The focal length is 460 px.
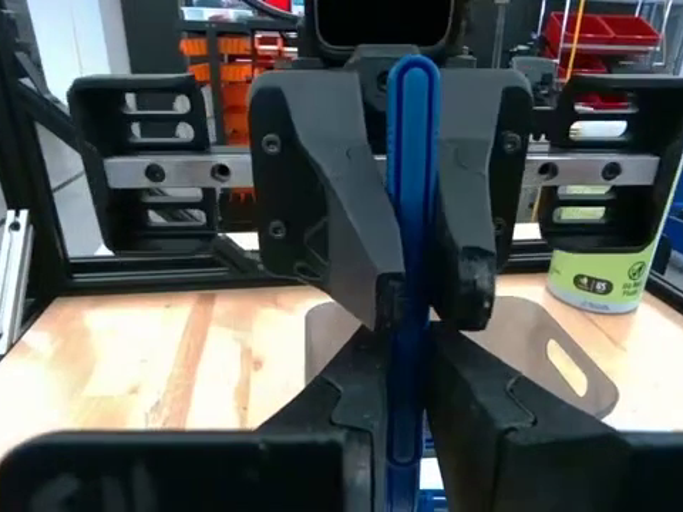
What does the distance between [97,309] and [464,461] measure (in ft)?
1.74

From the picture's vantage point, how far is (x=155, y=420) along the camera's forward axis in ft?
1.20

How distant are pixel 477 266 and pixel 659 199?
0.10 metres

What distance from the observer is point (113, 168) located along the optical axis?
144 millimetres

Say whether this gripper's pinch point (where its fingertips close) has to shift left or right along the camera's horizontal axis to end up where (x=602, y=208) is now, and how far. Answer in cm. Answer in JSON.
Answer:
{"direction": "right", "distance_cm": 7.8}

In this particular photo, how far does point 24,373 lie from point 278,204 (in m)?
0.41

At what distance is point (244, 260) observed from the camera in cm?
55.6

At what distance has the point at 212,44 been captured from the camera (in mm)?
2248

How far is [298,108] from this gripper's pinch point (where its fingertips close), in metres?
0.06

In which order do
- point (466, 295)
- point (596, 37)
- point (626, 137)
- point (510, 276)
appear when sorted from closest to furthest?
1. point (466, 295)
2. point (626, 137)
3. point (510, 276)
4. point (596, 37)

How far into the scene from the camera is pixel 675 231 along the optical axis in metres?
2.75

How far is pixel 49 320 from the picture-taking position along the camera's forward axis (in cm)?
49.2

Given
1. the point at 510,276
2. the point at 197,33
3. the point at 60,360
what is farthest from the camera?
the point at 197,33

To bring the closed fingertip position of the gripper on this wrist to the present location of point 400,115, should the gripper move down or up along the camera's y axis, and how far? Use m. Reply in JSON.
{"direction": "up", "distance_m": 0.046}

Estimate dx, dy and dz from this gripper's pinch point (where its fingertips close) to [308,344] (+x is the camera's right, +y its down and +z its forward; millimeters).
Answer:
(-41, 54, 265)

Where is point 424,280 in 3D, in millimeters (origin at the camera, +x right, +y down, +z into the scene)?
(18, 5, 96)

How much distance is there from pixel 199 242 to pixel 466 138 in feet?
0.32

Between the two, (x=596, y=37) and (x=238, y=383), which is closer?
(x=238, y=383)

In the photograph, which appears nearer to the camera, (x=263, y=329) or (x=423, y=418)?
(x=423, y=418)

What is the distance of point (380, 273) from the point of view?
0.08 m

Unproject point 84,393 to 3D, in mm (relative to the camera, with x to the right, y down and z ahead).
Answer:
(-217, 116, 392)

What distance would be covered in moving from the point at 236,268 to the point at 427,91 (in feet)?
1.62

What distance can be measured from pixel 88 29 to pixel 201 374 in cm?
487.4

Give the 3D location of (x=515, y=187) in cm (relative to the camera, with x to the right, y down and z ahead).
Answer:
(5.1, -2.0, 13.1)

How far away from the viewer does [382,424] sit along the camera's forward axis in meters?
0.07

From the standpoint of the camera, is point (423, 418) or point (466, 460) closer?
point (466, 460)

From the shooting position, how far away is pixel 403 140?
0.293 ft
